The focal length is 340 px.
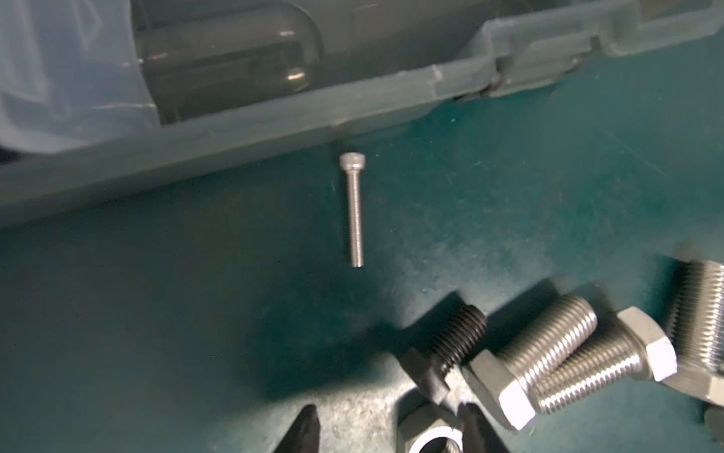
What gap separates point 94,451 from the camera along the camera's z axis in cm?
11.2

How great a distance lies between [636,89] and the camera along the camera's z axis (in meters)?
0.127

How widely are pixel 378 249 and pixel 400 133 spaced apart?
0.038m

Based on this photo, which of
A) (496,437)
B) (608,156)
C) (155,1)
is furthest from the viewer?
(608,156)

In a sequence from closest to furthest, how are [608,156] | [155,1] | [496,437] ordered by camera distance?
[496,437] → [155,1] → [608,156]

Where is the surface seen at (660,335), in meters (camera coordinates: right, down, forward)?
(0.104, 0.035, 0.109)

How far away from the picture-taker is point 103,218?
0.358 feet

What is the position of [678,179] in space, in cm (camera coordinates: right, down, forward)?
(13.2, -1.8, 13.2)

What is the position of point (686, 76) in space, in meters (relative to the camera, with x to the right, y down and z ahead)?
(0.132, -0.057, 0.129)

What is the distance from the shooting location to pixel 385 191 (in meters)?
0.118

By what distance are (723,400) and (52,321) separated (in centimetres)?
22.8

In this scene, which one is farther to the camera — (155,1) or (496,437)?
(155,1)

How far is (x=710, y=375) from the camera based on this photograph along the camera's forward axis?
11.2cm

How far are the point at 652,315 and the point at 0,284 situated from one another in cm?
23.0

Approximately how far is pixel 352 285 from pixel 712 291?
13.7 cm

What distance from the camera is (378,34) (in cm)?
11.1

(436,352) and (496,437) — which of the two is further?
(436,352)

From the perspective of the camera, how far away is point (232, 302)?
114mm

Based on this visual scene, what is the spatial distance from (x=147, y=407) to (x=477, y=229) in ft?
0.407

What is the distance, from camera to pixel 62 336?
0.110 m

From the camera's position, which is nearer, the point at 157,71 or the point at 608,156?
the point at 157,71

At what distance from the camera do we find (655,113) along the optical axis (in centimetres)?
12.9

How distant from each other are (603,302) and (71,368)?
189 mm
